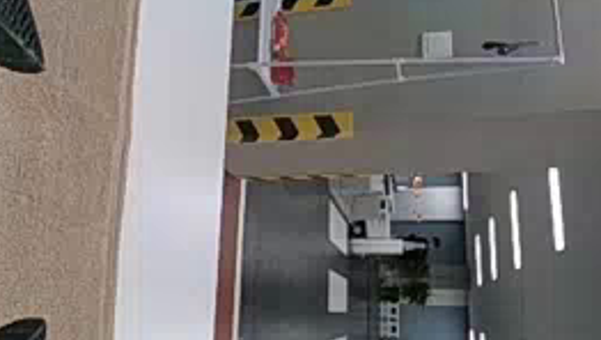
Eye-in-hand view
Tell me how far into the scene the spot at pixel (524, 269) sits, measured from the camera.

Around 7.87 meters.

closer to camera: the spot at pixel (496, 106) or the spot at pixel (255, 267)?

Looks like the spot at pixel (496, 106).

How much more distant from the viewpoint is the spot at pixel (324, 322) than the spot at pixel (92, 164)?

Depth difference is 5.71 meters.

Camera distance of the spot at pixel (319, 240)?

Looks like 6.04 meters.

